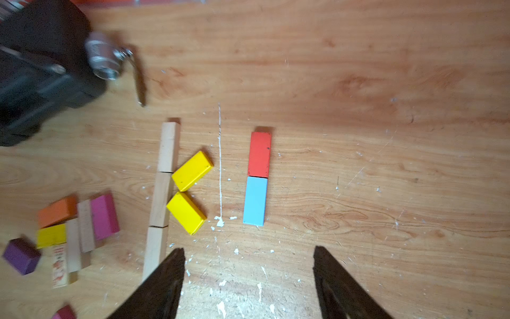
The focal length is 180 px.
> Starting above the purple block at (105, 221), does the gripper need to move left in the image to reach the blue block at (257, 183)?
no
> A gripper heading camera-left to come level with the purple block at (105, 221) halts here. Which error is this, stopped short or overshot?
stopped short
